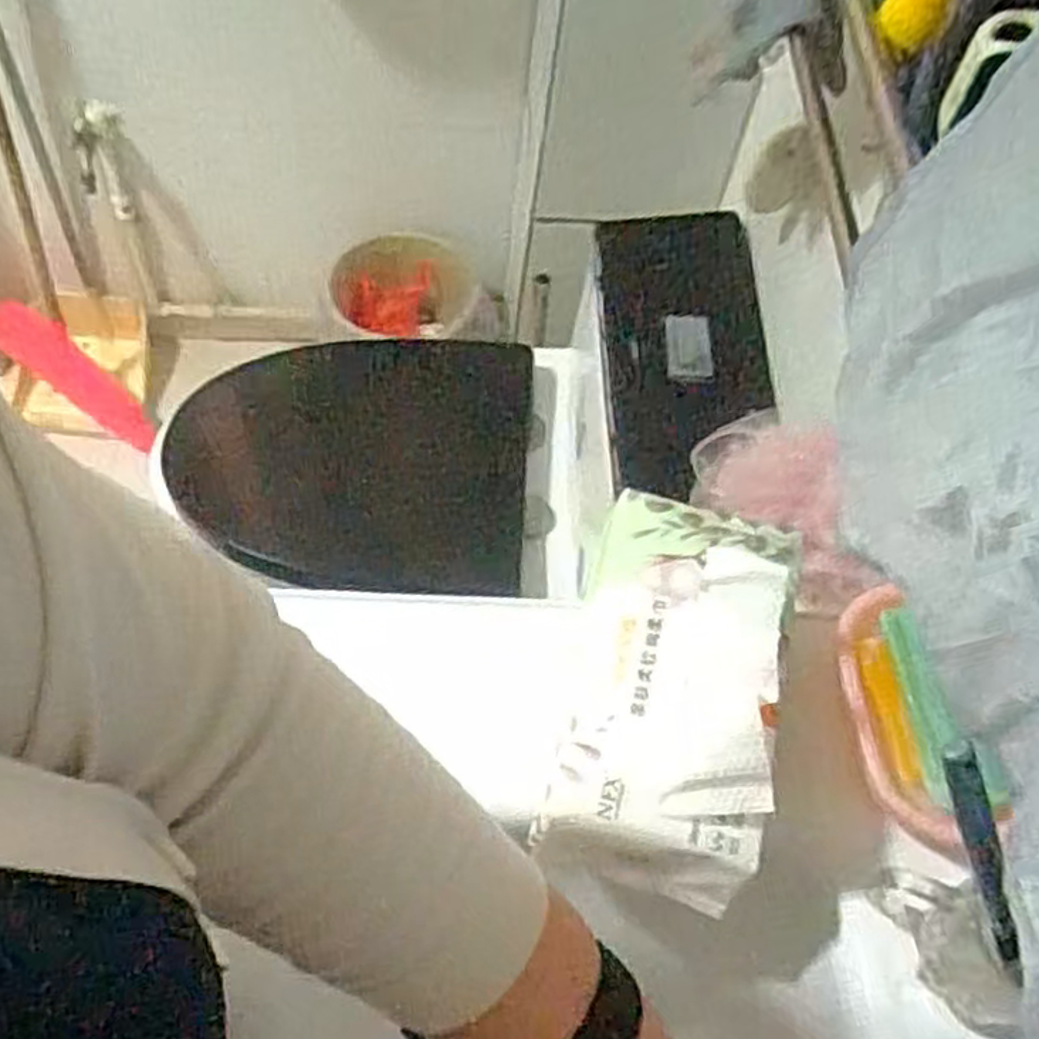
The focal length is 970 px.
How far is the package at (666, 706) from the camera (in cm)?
51.5
